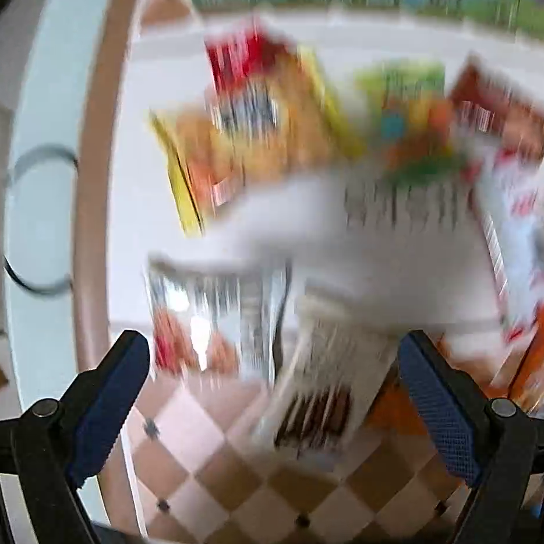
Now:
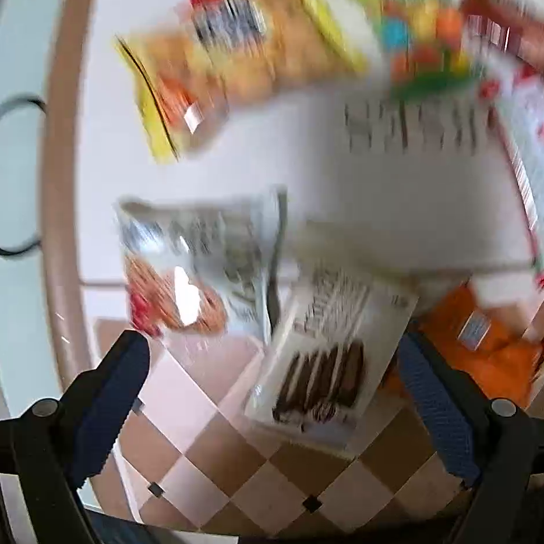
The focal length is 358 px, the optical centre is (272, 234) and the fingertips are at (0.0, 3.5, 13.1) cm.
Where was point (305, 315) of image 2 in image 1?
[304, 363]
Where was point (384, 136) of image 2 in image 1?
[376, 214]
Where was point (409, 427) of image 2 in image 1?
[388, 457]
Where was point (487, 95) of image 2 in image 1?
[469, 177]
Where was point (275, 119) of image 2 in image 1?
[285, 198]
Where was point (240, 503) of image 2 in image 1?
[239, 519]
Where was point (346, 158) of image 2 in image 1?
[343, 233]
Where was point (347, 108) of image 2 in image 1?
[347, 190]
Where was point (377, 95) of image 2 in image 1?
[373, 177]
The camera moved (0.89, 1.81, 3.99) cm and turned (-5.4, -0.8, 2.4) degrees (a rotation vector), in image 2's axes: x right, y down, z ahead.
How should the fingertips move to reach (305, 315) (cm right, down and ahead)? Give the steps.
Same point in image 1: (304, 363)
Lens distortion: too large to triangulate
Depth by eye ≈ 19.1 cm
Right of the camera = (x - centre x) * depth / focal length = (305 - 272) * 19.1 / 358 = 1.8 cm
Down from the camera = (y - centre y) * depth / focal length = (315 - 234) * 19.1 / 358 = 4.3 cm
From the fingertips = (right, down, depth) - fingertips = (1.8, 4.3, 19.1) - (0.0, 3.5, 13.1) = (1.8, 0.8, 6.0) cm
Between the fingers? no
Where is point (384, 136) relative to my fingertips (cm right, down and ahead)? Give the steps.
Same point in image 1: (376, 214)
Lens distortion: too large to triangulate
Depth by eye ≈ 18.5 cm
Right of the camera ≈ 6.1 cm
Down from the camera ≈ -5.4 cm
From the fingertips = (right, down, depth) - fingertips = (6.1, -5.4, 18.5) - (0.0, 3.5, 13.1) = (6.1, -8.9, 5.4) cm
Between the fingers? no
